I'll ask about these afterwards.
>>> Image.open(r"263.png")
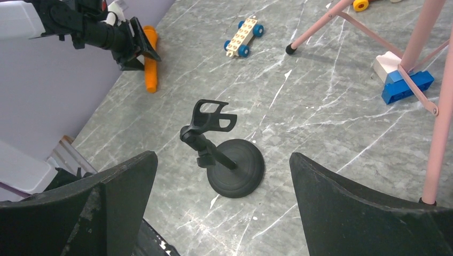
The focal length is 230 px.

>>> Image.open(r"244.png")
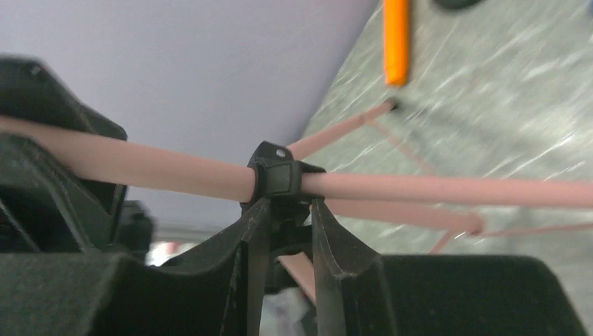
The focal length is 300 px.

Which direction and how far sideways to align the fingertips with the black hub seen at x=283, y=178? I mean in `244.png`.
left by 0.003 m
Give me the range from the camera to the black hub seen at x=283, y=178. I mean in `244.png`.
0.146 m
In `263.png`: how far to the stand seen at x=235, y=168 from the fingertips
0.294 m
